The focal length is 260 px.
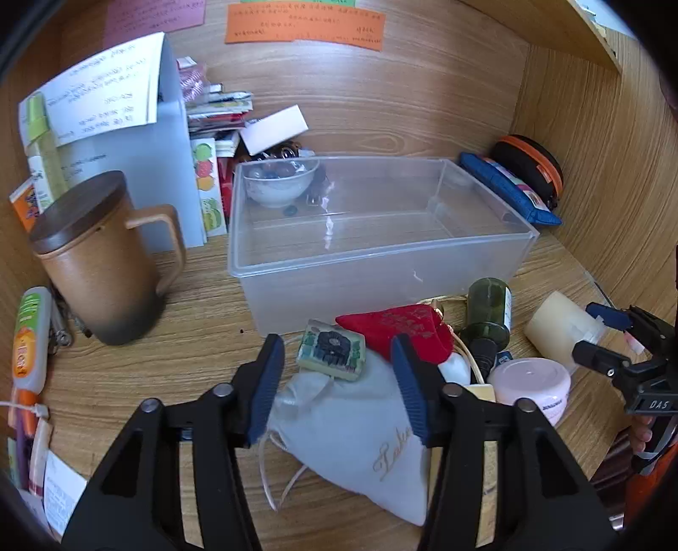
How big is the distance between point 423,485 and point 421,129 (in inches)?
17.82

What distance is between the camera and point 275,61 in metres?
0.24

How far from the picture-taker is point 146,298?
0.16m

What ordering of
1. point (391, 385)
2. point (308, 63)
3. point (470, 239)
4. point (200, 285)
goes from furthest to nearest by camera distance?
point (308, 63) → point (200, 285) → point (470, 239) → point (391, 385)

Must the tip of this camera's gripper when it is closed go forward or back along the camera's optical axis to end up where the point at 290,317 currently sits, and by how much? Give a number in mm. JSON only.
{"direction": "forward", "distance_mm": 42}

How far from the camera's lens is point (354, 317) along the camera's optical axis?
7.15 inches

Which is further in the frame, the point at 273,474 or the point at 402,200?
the point at 402,200

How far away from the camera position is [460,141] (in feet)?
1.31

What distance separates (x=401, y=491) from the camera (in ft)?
0.29

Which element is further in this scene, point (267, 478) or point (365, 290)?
point (365, 290)

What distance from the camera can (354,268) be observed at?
0.15m

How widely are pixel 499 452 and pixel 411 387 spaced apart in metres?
0.04

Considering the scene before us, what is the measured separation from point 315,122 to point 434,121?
204 millimetres

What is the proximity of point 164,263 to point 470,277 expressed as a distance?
29.8 centimetres

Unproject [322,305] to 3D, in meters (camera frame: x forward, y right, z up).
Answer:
(0.172, -0.011, -0.020)

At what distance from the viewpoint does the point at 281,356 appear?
0.11m

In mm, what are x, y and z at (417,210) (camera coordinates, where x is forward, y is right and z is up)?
(335, 106, 87)

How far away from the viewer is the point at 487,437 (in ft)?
0.20

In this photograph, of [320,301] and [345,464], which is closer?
[345,464]

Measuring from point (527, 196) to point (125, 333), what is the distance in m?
0.51

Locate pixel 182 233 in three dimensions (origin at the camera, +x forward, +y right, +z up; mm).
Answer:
(235, -163, 44)

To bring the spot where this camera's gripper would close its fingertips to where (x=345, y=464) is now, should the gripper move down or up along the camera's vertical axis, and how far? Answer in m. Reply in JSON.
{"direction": "down", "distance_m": 0.054}

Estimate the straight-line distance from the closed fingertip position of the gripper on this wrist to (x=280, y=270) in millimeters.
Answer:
48

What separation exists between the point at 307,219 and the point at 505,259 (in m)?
0.22

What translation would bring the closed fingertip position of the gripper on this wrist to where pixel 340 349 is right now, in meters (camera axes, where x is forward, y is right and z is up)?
(0.006, 0.001, -0.005)

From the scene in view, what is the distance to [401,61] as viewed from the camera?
0.28m

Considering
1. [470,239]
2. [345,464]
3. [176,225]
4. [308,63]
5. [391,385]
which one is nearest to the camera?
[345,464]
